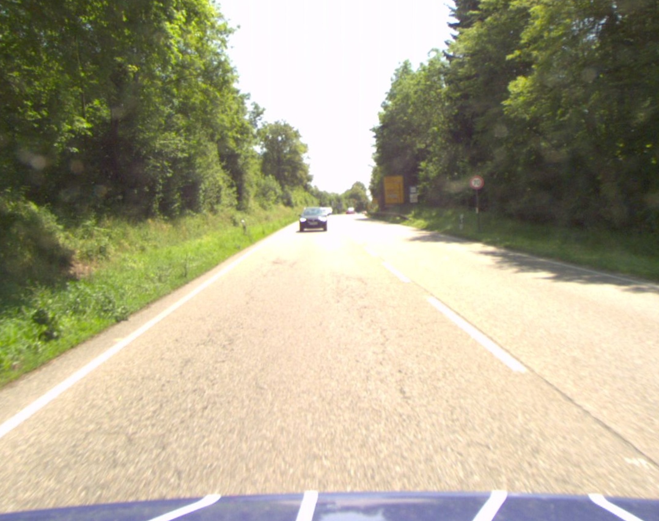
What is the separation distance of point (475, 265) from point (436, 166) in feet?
144

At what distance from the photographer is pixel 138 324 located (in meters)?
8.25

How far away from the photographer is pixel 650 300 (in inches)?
369

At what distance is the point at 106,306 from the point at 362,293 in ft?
14.8

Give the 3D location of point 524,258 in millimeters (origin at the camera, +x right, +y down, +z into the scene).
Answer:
(5455, -80, 15918)

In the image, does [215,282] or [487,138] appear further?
[487,138]

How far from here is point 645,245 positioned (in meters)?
17.1

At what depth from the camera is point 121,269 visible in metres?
15.0

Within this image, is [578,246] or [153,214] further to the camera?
[153,214]

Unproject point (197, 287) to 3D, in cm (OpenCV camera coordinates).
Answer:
(-290, 56, 1203)

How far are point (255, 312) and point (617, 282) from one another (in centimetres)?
733

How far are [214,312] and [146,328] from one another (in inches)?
50.3

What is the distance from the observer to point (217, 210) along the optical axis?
3807 centimetres

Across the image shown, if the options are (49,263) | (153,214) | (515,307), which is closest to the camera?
(515,307)

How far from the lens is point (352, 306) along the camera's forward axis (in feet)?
30.7

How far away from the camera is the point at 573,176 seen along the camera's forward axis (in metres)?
24.1

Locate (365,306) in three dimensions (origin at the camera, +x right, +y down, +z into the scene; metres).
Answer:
(0.56, 0.74, 9.33)

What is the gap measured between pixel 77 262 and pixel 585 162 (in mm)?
20872

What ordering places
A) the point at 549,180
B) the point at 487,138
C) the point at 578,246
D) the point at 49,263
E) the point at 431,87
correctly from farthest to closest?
the point at 431,87, the point at 487,138, the point at 549,180, the point at 578,246, the point at 49,263

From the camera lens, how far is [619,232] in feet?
59.7

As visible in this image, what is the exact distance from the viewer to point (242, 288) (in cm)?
1163

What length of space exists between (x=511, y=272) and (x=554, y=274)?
2.97 feet

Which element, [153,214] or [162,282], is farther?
[153,214]
